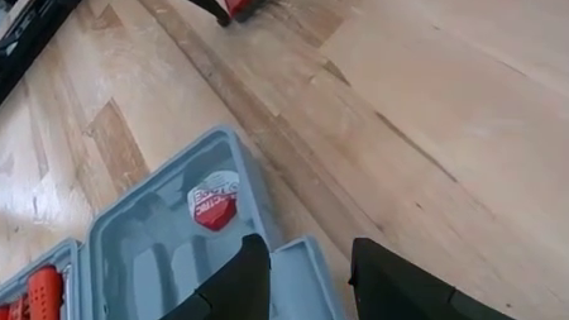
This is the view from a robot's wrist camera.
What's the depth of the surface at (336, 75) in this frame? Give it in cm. Approximately 22.6 cm.
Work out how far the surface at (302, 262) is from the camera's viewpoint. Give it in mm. Approximately 167 mm.
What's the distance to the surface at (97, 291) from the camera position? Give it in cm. Approximately 23.1 cm.
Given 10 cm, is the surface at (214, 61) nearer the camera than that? No.
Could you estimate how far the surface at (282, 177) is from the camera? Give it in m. Approximately 0.218 m.
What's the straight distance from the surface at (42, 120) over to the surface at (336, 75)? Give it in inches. Approximately 12.8 in.
